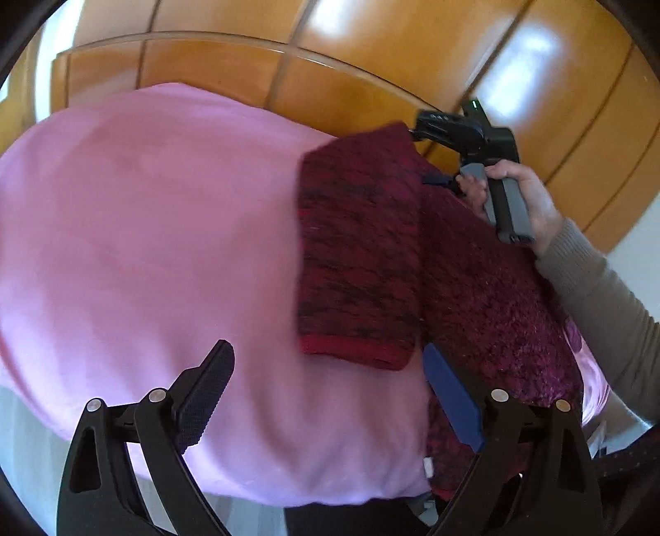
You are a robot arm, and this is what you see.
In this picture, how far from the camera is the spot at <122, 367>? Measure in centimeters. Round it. 11
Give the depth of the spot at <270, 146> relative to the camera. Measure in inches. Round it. 13
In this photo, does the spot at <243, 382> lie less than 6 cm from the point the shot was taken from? No
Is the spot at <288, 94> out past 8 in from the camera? Yes
